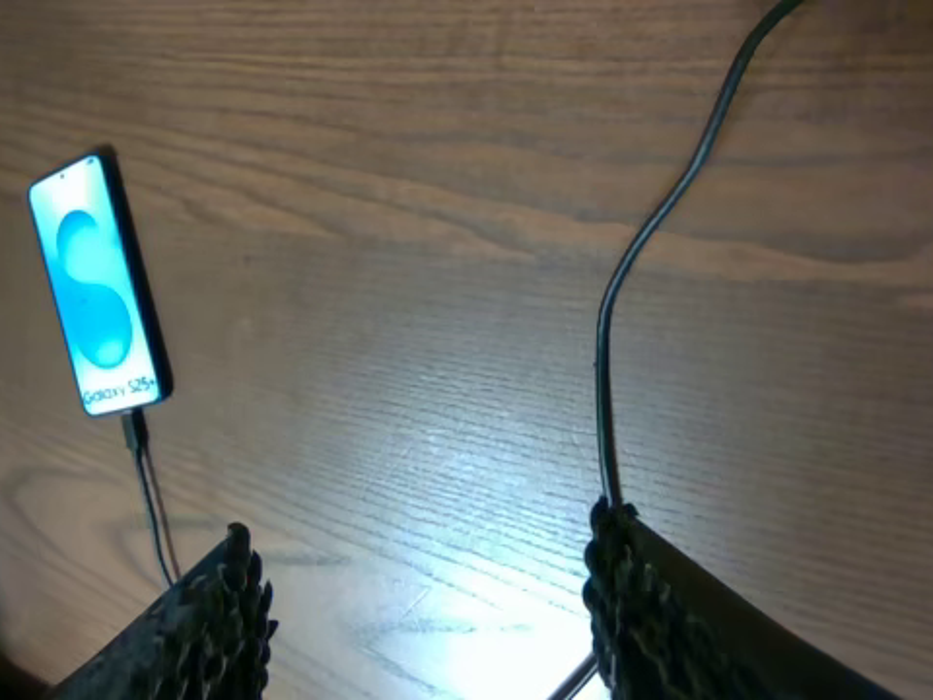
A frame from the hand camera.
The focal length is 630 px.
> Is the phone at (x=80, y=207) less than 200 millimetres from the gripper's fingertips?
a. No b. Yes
a. No
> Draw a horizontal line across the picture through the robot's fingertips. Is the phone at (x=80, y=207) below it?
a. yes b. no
b. no
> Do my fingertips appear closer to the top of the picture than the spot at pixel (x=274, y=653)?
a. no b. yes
b. yes
